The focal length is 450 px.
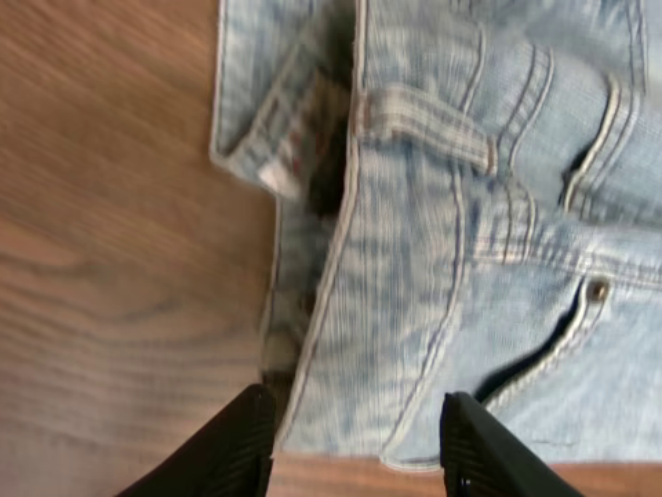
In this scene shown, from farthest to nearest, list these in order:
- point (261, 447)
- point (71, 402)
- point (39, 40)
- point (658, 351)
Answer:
1. point (658, 351)
2. point (71, 402)
3. point (39, 40)
4. point (261, 447)

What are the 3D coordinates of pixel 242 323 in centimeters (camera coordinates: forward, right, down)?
(21.8, -4.2, 3.6)

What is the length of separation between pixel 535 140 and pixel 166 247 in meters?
0.185

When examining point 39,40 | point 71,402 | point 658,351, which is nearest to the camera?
point 39,40

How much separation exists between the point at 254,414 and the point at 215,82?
16.0 centimetres

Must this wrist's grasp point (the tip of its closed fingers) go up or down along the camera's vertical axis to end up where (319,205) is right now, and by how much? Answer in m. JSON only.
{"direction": "up", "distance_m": 0.055}

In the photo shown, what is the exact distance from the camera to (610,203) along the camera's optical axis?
0.236m

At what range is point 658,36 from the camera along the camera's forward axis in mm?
233

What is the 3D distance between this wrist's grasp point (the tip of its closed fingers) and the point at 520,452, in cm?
3.9

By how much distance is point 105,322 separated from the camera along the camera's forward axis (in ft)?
0.678

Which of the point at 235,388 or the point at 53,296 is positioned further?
the point at 235,388

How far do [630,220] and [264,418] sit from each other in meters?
0.242

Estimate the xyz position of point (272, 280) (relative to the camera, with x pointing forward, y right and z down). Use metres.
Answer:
(0.217, -0.028, 0.016)

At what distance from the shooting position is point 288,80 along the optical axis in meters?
0.203

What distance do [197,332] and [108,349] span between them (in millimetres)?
39

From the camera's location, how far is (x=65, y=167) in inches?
7.64

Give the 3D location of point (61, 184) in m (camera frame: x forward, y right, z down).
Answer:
(0.195, -0.113, -0.027)

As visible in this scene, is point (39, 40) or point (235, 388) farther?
point (235, 388)

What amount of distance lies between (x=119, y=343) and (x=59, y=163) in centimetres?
8.2

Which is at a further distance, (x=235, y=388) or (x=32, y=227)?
(x=235, y=388)

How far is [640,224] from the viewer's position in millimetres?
243

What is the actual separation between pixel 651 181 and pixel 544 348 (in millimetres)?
110

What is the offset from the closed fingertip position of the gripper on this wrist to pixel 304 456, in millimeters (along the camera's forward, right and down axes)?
(140, -19, 75)

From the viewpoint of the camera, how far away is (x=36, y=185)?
0.634ft

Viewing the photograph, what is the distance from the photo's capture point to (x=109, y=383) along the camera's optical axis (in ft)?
0.693

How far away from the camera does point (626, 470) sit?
277mm

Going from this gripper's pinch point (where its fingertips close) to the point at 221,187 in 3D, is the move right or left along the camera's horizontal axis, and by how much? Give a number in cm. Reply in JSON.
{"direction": "left", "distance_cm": 5.5}
